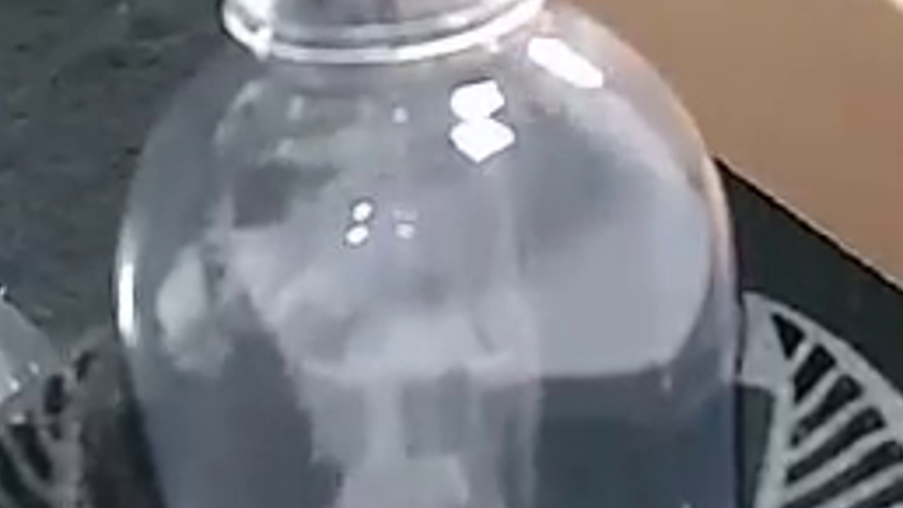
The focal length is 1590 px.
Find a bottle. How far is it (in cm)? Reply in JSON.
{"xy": [428, 285], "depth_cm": 10.6}
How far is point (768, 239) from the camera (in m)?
0.255
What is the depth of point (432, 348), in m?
0.107
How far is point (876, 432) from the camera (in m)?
0.112
